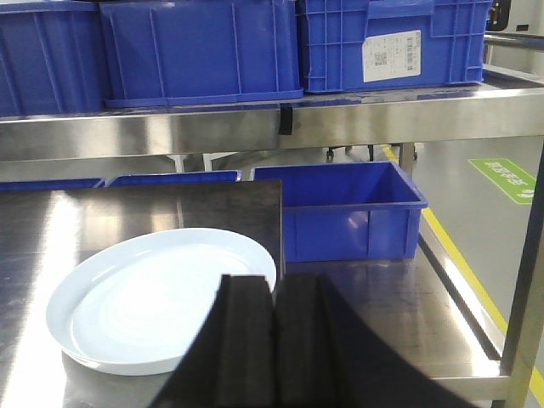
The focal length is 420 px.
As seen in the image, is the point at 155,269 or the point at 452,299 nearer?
the point at 155,269

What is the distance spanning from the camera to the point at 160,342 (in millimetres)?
317

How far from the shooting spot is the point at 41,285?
40.0 centimetres

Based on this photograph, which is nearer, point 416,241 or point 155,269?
point 155,269

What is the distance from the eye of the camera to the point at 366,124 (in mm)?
592

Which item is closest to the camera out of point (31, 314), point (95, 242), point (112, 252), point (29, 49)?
point (31, 314)

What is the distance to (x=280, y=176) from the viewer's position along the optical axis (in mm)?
1359

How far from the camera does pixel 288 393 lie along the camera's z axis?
0.078 meters

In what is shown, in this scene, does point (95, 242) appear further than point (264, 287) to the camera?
Yes

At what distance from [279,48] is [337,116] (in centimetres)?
22.0

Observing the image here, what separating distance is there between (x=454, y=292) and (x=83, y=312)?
899 mm

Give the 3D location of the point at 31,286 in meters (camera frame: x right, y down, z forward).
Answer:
(-0.225, 0.090, 0.400)

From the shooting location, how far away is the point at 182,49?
0.740m

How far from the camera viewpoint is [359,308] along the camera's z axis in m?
1.004

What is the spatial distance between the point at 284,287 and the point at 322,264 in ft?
3.648

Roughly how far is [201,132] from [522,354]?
2.195 feet

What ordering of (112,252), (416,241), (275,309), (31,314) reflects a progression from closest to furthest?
(275,309) < (31,314) < (112,252) < (416,241)

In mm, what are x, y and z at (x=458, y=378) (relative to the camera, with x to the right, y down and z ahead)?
(336, 341, 775)

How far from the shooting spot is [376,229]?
1.158 meters

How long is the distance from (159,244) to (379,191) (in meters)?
1.065

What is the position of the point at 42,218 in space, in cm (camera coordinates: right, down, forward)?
(-29.3, 3.5, 54.4)

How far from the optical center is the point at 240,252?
1.350ft

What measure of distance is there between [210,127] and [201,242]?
0.219 meters
